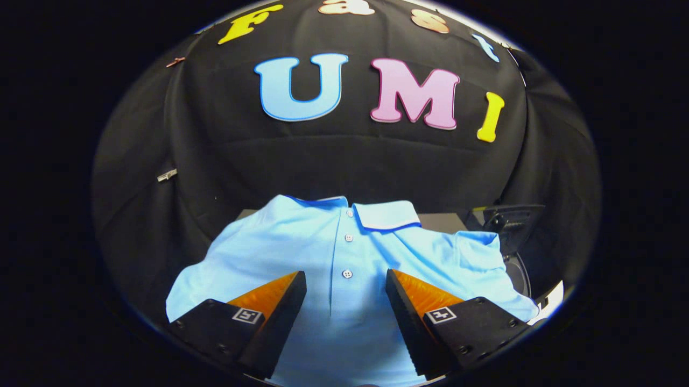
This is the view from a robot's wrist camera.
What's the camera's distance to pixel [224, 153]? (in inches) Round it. 24
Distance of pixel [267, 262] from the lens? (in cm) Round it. 15
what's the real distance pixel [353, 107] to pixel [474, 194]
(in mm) 832
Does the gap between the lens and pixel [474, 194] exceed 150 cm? No.
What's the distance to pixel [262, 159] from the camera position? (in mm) 642
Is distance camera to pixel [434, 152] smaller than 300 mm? No.
